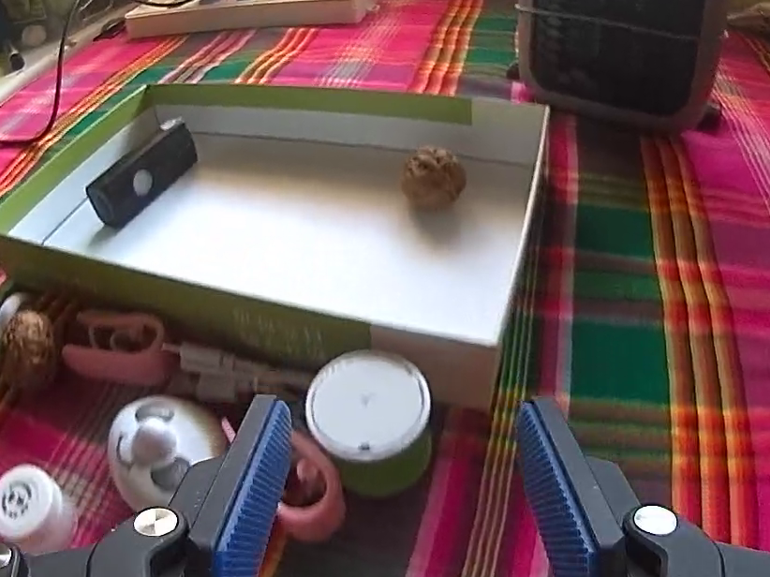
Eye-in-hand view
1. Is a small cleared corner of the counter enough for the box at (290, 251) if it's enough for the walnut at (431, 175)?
no
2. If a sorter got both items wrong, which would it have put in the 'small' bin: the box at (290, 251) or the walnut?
the box
